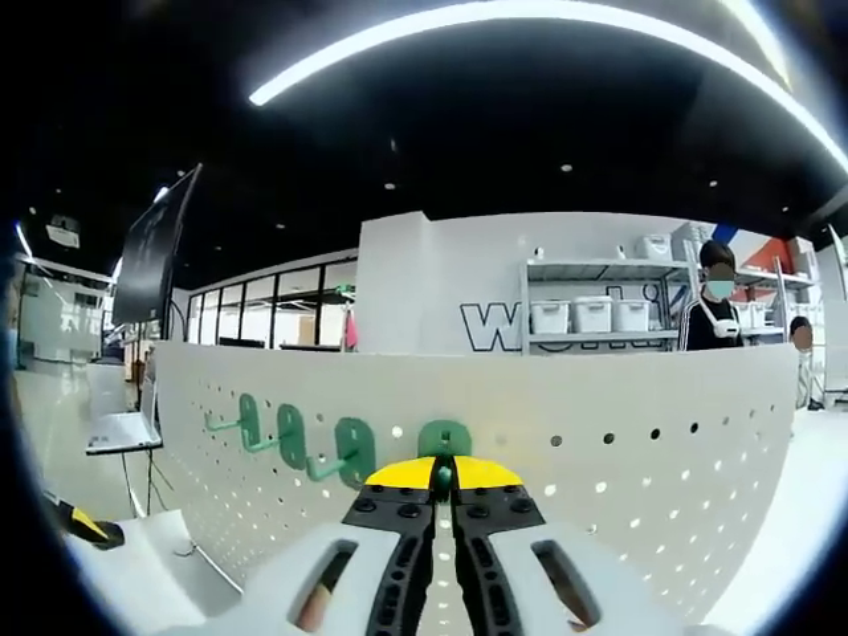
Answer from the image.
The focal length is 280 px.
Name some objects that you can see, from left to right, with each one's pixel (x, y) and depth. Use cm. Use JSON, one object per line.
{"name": "white storage bin", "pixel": [551, 317], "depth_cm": 191.0}
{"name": "white storage bin", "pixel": [591, 314], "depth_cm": 181.2}
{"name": "white storage bin", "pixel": [632, 316], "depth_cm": 172.2}
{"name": "white storage bin", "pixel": [649, 247], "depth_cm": 176.0}
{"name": "metal shelving unit", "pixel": [663, 273], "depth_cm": 186.0}

